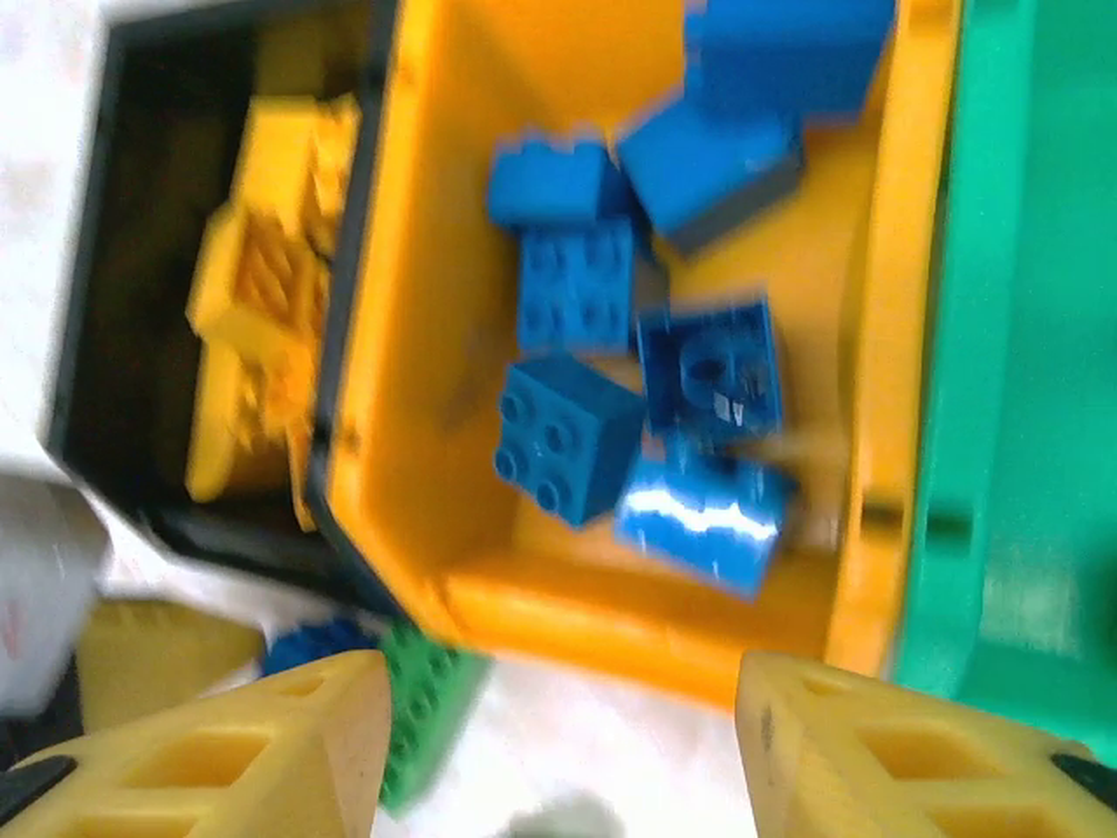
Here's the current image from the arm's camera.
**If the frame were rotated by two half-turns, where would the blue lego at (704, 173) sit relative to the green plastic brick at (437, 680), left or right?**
Right.

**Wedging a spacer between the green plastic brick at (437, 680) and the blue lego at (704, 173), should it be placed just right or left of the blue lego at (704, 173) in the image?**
Left.

